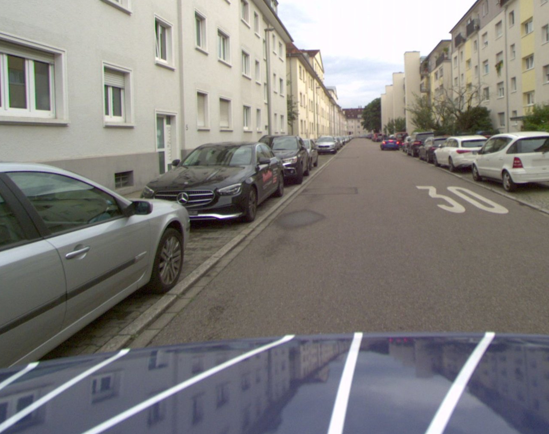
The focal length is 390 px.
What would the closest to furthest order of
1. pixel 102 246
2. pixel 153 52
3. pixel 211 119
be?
pixel 102 246 < pixel 153 52 < pixel 211 119

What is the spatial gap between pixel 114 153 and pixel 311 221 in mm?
5791

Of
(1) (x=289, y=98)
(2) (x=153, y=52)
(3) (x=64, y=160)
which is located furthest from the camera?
(1) (x=289, y=98)

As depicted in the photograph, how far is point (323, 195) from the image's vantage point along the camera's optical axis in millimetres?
10886

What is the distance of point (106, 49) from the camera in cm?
1007

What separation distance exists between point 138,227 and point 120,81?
8803 mm

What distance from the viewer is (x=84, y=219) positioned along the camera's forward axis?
3.39 m

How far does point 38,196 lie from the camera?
304 cm

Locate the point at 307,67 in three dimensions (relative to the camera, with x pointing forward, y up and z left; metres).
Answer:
(46.25, 18.32, -3.96)

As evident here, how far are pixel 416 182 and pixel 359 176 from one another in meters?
2.85

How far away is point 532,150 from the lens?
28.9ft

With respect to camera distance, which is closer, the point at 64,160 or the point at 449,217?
the point at 449,217

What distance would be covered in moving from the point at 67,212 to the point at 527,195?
10067 mm

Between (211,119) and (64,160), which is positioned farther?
(211,119)

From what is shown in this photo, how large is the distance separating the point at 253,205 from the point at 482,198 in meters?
6.08

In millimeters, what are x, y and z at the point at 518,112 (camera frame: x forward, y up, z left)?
(27092, 7962, -19425)

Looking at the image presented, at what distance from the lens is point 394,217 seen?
759 cm

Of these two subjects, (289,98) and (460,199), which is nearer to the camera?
(460,199)

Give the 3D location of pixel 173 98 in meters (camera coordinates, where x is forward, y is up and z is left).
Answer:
(13.80, 4.06, 3.33)

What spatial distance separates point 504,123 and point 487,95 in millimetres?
5657

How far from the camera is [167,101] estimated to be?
1333cm

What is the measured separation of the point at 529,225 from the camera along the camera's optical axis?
6.45 meters

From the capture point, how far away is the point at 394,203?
9073mm
